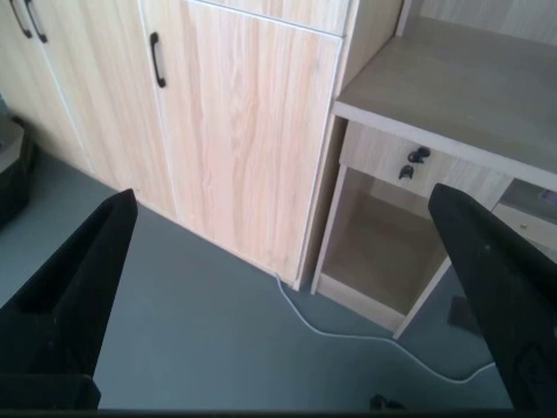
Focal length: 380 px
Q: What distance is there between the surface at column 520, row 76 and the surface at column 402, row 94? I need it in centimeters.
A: Roughly 21.8 cm
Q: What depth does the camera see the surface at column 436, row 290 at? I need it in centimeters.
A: Roughly 102.7 cm
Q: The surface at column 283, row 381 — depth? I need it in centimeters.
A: Roughly 85.4 cm
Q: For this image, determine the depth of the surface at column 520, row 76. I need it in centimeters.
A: Roughly 67.4 cm
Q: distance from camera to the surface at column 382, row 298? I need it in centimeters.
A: Roughly 90.3 cm
